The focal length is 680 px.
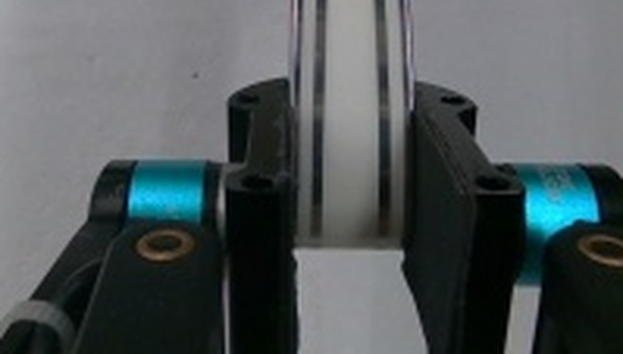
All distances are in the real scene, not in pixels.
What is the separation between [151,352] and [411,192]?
0.040 m

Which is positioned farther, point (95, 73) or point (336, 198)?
point (95, 73)

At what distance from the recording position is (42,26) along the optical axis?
0.777ft

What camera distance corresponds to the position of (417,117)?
0.084 metres

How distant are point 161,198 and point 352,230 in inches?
0.93

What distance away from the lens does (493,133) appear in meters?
0.238

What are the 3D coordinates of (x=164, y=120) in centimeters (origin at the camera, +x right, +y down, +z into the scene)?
(-5.1, -2.0, 23.2)

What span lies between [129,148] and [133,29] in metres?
0.045

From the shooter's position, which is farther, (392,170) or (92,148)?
(92,148)

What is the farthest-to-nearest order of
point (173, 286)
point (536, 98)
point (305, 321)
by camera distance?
point (536, 98) > point (305, 321) > point (173, 286)

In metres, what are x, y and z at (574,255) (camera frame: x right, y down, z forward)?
(0.025, 0.007, 0.068)

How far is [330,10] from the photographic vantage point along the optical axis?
0.279 feet

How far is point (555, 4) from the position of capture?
25.2 centimetres

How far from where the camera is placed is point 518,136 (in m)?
0.239

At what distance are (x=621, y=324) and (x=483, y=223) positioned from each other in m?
0.016

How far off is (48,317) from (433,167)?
4.4 cm

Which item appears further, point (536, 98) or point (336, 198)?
point (536, 98)

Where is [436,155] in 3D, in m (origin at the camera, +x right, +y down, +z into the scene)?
(0.014, -0.003, 0.077)

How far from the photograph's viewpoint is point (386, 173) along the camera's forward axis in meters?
0.083

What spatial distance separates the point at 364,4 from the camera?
85 mm

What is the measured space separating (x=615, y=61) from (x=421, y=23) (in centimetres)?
7.2

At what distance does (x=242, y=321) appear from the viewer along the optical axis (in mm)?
76

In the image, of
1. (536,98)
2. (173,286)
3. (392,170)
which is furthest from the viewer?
(536,98)
